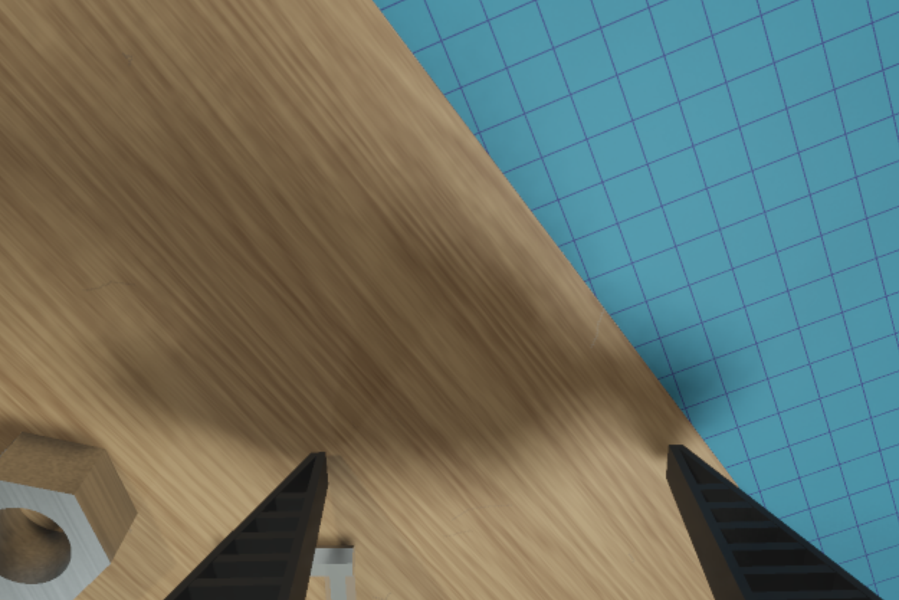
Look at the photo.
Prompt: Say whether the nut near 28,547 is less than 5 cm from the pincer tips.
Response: No.

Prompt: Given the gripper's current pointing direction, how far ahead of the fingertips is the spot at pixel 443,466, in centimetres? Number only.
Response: 0.5

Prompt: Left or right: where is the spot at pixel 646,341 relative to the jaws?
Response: right

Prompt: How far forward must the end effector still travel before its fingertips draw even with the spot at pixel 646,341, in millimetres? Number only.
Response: 6

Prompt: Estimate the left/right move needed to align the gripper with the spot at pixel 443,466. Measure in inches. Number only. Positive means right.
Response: -0.5

